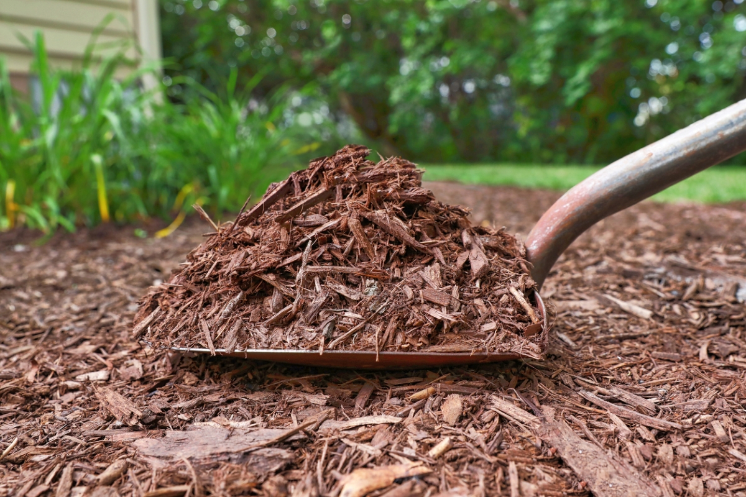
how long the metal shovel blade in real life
Best guess, 10.9 in.
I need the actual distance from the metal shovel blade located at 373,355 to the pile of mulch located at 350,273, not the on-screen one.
Approximately 2.8 in.
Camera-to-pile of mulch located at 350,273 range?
Depth: 18.9 in.
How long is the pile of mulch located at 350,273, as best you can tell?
Somewhere around 12.1 in.
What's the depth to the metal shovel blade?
Roughly 17.5 in from the viewpoint.
